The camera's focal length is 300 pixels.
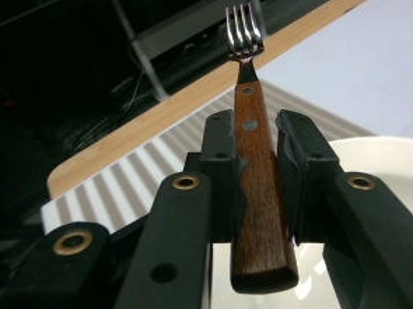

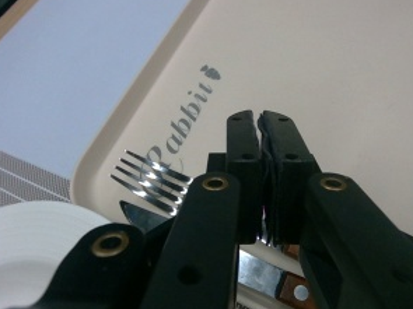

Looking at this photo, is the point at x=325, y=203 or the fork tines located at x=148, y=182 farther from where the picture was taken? the fork tines located at x=148, y=182
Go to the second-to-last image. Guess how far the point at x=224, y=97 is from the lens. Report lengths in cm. 39.8 cm
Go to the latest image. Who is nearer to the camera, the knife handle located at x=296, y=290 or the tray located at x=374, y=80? the knife handle
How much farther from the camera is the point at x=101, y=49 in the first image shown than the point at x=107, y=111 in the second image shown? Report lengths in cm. 131.7 cm
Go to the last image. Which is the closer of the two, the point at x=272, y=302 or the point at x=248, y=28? the point at x=272, y=302
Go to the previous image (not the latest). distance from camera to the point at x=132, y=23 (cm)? 157.7 cm
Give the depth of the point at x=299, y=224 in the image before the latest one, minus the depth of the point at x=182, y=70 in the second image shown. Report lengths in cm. -14.9 cm
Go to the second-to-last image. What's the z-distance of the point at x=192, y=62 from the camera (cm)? 195.3 cm
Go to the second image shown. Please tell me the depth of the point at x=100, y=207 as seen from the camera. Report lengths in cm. 19.5 cm
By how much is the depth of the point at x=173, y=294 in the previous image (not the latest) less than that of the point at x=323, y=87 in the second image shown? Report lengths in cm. 13.3 cm
